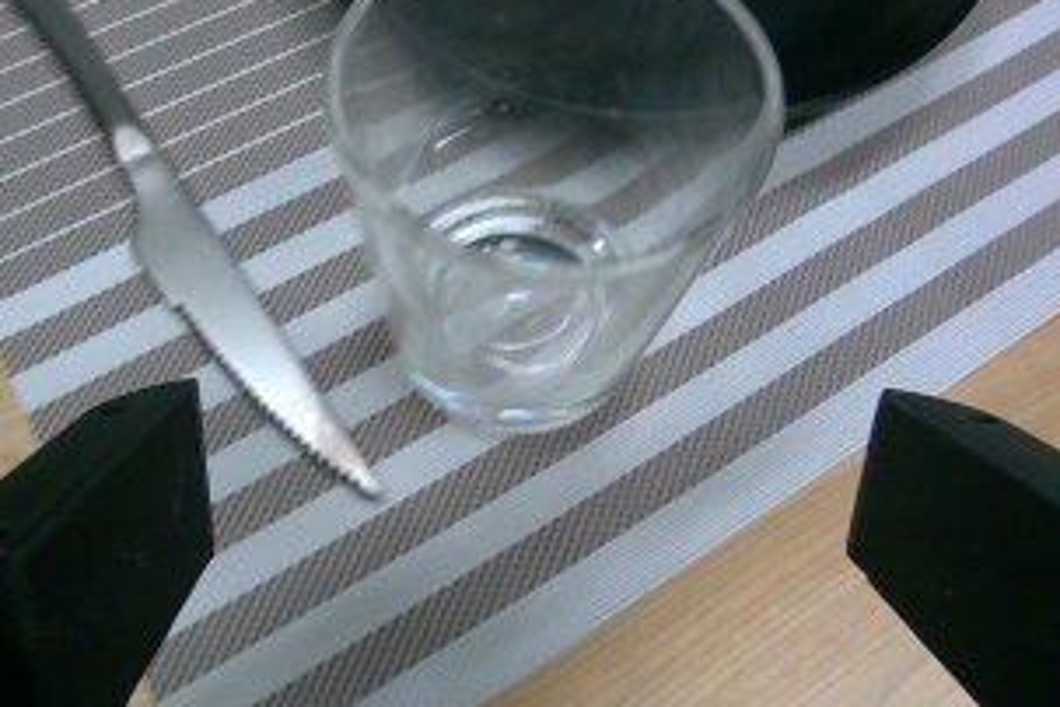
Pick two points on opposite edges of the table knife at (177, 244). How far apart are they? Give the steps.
Physical size ~ 2.0 cm
Opposite edges: (143, 266), (208, 224)
Size in pixels = sqrt((208 - 143)**2 + (266 - 224)**2) = 77 px
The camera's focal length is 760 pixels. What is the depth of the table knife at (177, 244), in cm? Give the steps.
Depth = focal length * physical size / size in pixels = 760 * 2.0 / 77 = 19.7 cm
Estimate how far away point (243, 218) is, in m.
0.209
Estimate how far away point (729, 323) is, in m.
0.200
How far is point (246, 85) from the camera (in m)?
0.225
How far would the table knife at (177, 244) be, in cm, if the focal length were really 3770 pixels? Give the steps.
Depth = focal length * physical size / size in pixels = 3770 * 2.0 / 77 = 97.9 cm
